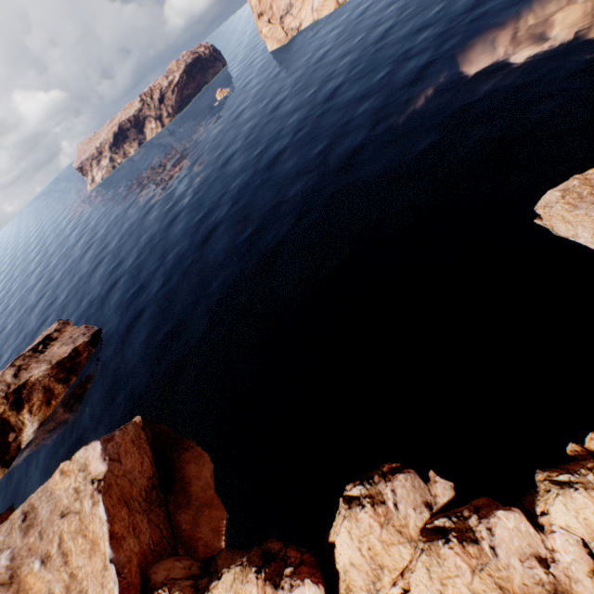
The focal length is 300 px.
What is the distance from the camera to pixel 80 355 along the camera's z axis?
52.7 m

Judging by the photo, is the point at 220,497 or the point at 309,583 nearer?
the point at 309,583

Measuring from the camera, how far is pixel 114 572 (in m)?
20.2

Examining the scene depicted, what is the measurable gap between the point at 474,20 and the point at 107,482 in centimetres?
8001

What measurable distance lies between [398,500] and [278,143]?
64.5 metres

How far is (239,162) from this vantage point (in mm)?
68500

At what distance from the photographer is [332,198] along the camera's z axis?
139 ft

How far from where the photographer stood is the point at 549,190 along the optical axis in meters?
24.2

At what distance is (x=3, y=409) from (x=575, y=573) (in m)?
68.0

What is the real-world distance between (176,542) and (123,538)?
5635 millimetres

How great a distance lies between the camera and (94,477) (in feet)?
81.1

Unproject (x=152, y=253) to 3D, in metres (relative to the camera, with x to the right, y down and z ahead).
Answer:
(-31.65, -9.46, 65.12)

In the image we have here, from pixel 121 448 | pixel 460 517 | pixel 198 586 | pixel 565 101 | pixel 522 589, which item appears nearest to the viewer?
pixel 522 589

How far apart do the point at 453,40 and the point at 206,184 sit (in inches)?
2175

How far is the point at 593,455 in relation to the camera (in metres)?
16.1

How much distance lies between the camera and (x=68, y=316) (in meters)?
70.6

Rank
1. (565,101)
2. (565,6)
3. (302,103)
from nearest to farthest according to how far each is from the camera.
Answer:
(565,101) < (565,6) < (302,103)

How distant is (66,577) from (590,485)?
35.5m

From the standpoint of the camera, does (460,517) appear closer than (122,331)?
Yes

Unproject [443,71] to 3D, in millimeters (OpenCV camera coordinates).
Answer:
(22594, -34932, 45906)

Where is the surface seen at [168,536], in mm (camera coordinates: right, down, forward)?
(-10989, 20511, 25391)

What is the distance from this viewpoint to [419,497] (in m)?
18.8

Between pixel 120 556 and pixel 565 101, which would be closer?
pixel 120 556
